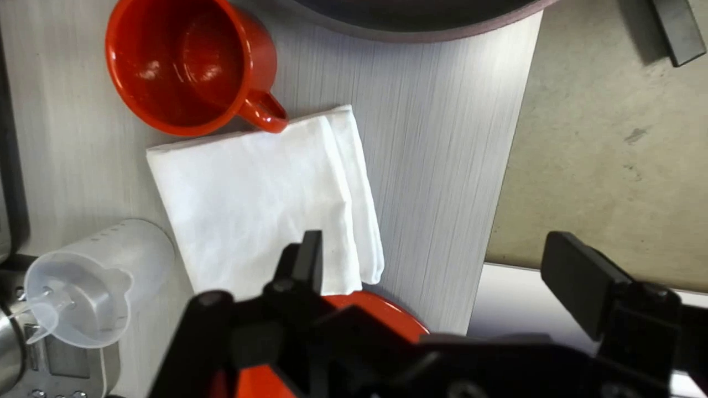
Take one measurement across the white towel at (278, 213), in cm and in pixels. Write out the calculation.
Actual size ≈ 16.8 cm
Endpoints: (175, 236), (371, 194)
Apparent size = √((371 − 175)² + (236 − 194)²) = 200 px
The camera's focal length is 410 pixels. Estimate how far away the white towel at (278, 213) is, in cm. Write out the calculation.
Distance = focal length × actual size ÷ apparent size = 410 × 16.8 ÷ 200 = 34.4 cm
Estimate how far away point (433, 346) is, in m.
0.09
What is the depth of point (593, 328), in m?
0.13
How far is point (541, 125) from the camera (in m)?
1.23
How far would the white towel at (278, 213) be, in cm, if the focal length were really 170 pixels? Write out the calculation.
Distance = focal length × actual size ÷ apparent size = 170 × 16.8 ÷ 200 = 14.3 cm
